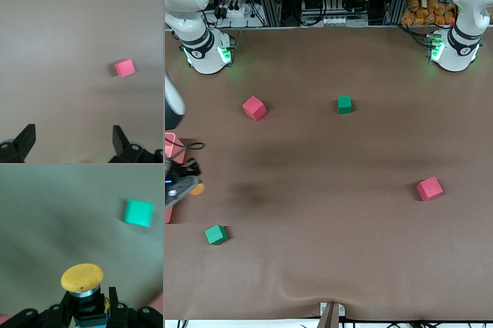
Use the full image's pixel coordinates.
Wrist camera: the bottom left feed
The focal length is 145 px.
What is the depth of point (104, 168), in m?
0.344
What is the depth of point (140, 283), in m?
0.375
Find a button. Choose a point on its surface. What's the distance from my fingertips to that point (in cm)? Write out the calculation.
Where the fingertips would meet: at (91, 294), depth ≈ 16.4 cm
Button: at (83, 278), depth ≈ 13.2 cm
Forward = object depth − fingertip depth = 13.2 − 16.4 = -3.2 cm
Right of the fingertips ≈ -0.6 cm
Down from the fingertips ≈ -2.6 cm
Straight-line distance = √(forward² + right² + down²) = √((-3.2)² + (-0.6)² + (-2.6)²) = 4.2 cm
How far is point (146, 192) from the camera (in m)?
0.344
